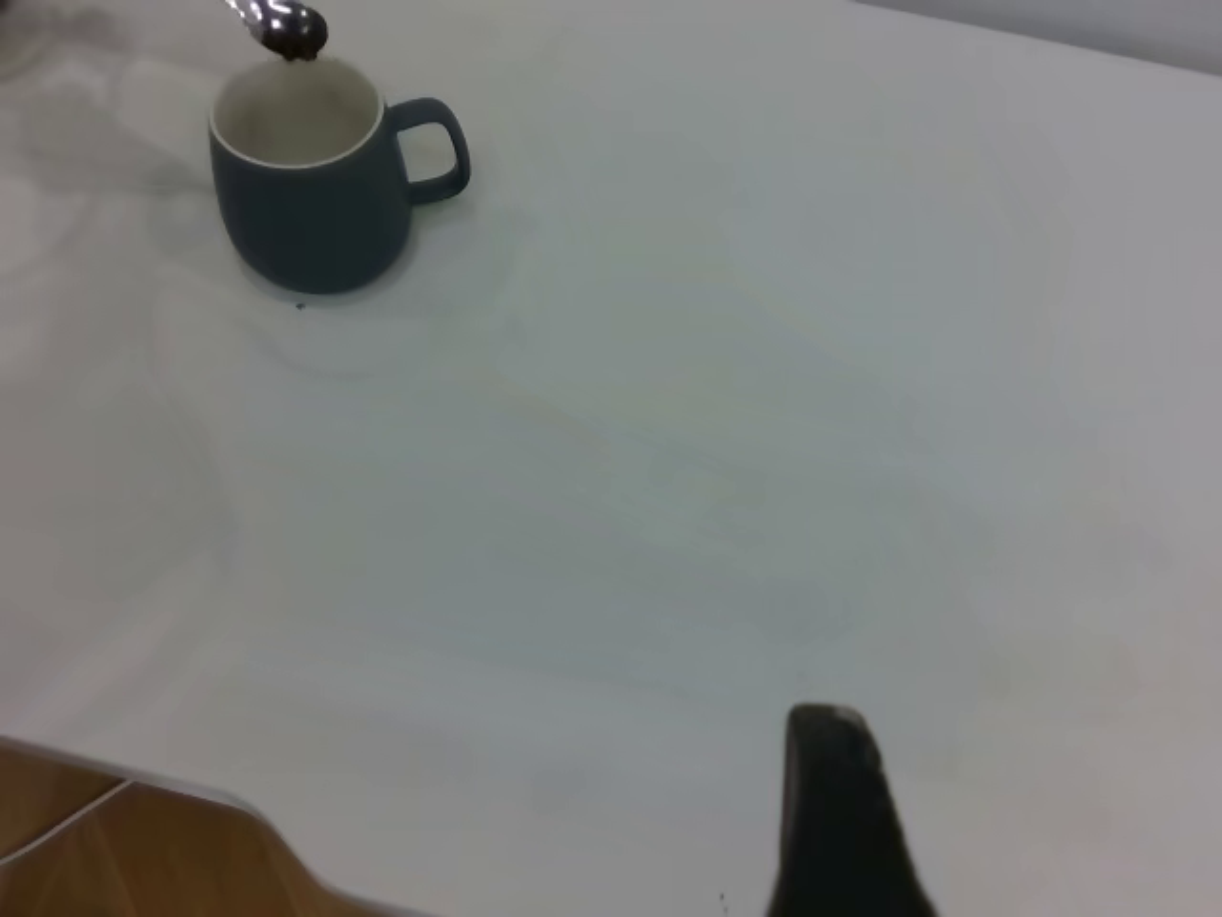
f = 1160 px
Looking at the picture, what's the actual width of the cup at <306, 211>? Approx. 13.0 centimeters
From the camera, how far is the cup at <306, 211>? Approx. 54.1 centimeters
